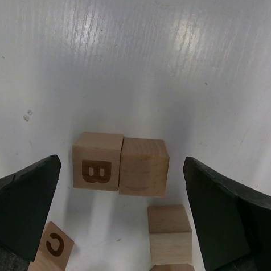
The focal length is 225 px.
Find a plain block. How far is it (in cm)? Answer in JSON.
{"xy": [143, 167], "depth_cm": 13.7}
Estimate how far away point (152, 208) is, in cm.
17.7
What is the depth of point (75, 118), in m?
0.159
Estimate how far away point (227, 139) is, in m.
0.159
